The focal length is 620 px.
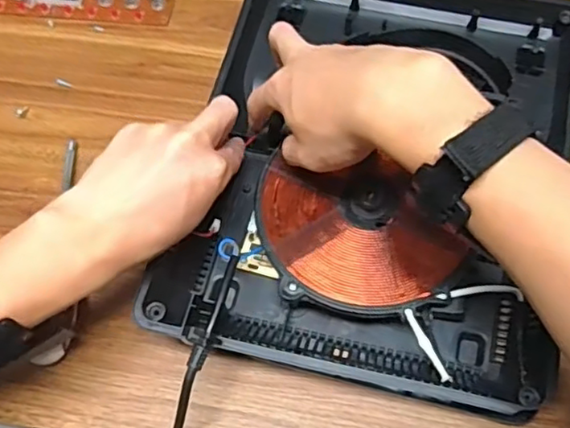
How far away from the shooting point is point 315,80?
0.366m

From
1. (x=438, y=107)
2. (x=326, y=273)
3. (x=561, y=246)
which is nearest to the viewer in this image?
(x=561, y=246)

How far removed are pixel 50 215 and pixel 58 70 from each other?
0.854ft

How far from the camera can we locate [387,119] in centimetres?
31.7

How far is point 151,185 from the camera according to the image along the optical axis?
36.7cm

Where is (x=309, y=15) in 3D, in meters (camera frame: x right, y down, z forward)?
(0.021, -0.169, 0.545)

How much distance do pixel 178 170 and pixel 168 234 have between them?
0.128 ft

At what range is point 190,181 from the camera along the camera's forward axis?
14.75 inches

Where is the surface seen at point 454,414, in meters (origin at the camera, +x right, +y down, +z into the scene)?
(0.118, 0.140, 0.419)

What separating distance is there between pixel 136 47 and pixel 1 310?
0.320 meters

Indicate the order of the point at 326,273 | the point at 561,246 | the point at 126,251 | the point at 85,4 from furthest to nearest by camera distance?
1. the point at 85,4
2. the point at 326,273
3. the point at 126,251
4. the point at 561,246

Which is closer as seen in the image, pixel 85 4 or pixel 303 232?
pixel 303 232

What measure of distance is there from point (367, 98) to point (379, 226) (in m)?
0.129

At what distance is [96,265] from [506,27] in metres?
0.390

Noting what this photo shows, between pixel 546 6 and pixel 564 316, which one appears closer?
pixel 564 316

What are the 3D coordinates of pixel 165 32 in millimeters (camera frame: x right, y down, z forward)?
(-109, -165, 586)

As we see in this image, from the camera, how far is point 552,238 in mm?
268

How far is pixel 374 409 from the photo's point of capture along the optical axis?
42.4 cm

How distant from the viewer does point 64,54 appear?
577mm

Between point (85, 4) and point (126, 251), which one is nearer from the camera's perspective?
point (126, 251)

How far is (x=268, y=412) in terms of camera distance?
42.7 cm

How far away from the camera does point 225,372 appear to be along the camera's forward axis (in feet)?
1.443

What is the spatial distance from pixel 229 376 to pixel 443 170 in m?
0.228
